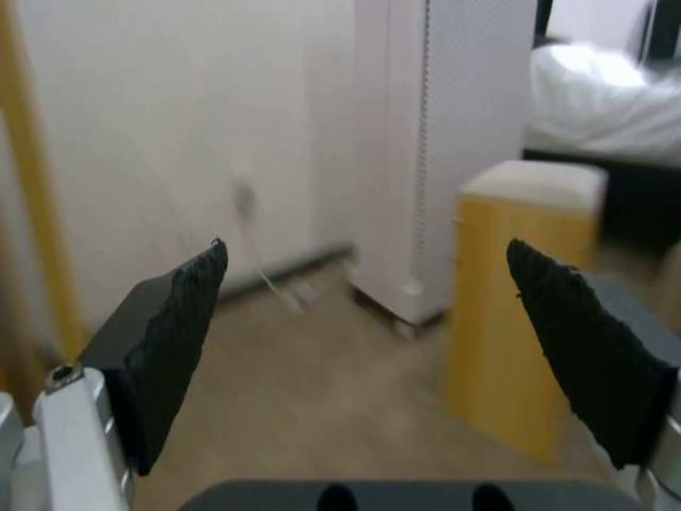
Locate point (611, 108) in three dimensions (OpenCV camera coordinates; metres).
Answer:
(1.234, -0.488, 1.556)

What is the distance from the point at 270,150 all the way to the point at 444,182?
624 millimetres

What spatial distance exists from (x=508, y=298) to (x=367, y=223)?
49.3cm

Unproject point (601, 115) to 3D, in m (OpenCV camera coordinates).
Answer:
(1.212, -0.477, 1.591)

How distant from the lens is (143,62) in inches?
36.93

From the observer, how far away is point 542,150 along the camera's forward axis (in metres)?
1.849

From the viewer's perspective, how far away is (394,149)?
35.98 inches

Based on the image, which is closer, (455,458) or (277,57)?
(455,458)

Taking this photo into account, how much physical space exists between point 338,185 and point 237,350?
2.535 ft

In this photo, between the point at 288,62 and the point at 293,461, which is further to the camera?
the point at 288,62

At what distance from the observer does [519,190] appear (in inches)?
24.13

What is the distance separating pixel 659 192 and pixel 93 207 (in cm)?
217.8

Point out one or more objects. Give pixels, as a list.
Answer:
- wooden stool (514,302)

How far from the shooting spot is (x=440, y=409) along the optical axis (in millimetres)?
759

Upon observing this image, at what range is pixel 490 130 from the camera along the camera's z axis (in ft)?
3.398

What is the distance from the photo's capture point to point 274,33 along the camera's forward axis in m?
1.157

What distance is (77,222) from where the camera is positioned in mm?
916
